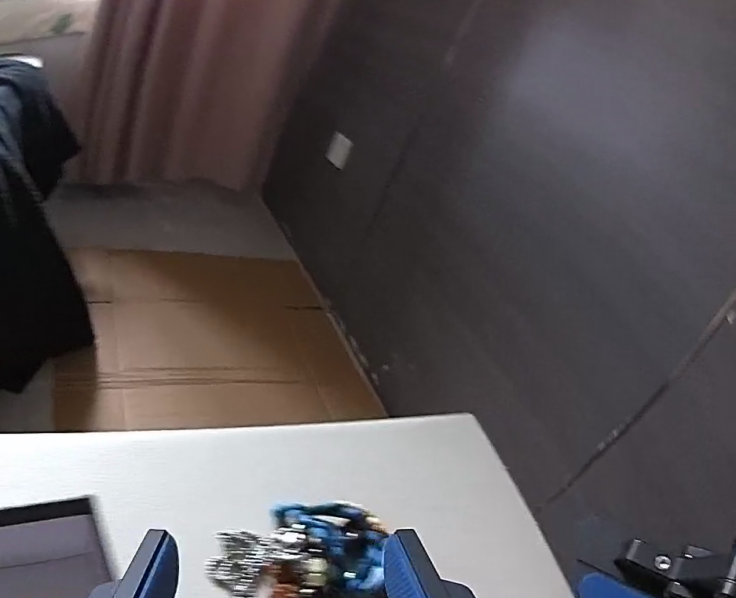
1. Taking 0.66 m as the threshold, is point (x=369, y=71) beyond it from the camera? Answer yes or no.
yes
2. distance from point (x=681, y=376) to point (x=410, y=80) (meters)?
0.848 m
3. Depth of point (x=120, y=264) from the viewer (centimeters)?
110.3 cm
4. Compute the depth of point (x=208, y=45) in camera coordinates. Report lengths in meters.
1.241 m
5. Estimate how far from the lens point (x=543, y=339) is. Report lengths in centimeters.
74.9 cm
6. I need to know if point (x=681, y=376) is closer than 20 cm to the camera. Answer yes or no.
no
